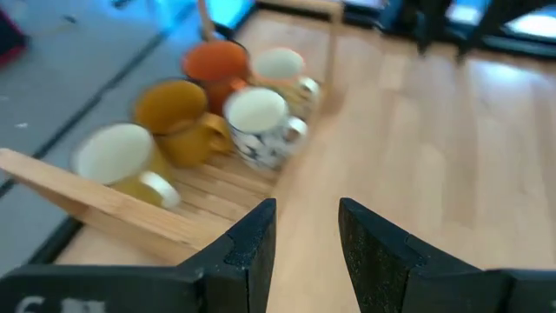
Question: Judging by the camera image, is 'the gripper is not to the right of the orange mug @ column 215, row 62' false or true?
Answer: False.

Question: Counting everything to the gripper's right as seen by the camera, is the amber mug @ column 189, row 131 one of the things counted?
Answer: No.

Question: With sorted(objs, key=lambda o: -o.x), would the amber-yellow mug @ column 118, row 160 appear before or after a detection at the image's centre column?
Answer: After.

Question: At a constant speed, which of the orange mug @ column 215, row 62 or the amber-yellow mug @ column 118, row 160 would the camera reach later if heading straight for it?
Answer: The orange mug.

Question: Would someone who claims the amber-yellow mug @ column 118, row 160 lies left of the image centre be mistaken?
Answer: No.

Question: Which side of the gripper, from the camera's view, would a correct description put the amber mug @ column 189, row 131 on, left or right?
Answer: Left.

